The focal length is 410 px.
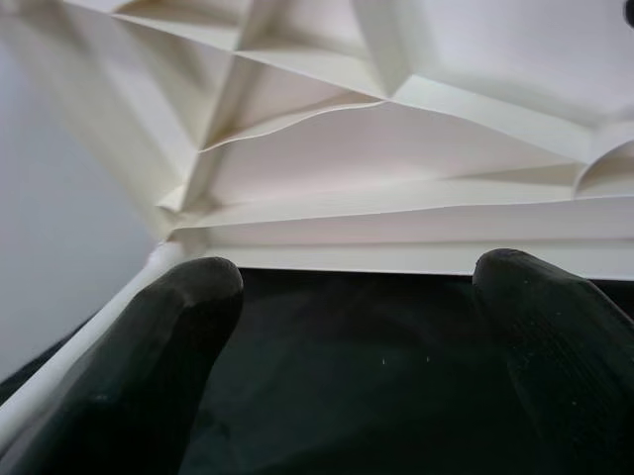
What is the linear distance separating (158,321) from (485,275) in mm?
71

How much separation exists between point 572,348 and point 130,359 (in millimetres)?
68

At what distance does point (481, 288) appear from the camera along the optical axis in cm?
9.9

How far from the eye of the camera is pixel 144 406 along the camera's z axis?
0.193 feet

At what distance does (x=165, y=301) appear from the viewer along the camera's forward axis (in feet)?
0.23

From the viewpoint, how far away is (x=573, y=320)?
0.213 ft

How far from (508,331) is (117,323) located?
77mm

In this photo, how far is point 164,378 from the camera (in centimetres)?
6.3

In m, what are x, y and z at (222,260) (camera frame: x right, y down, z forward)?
(-0.022, 0.005, 0.092)

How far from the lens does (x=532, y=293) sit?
0.07 m

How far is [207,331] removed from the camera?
0.08 meters

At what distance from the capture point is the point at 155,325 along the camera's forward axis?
0.211 ft

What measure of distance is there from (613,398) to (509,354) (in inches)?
1.22

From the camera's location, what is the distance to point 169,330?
0.213 ft

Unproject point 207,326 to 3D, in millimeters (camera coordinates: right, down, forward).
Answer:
(-21, 17, 77)

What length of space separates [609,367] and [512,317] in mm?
26

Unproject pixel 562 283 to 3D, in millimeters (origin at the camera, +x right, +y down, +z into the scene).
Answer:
(43, 8, 71)
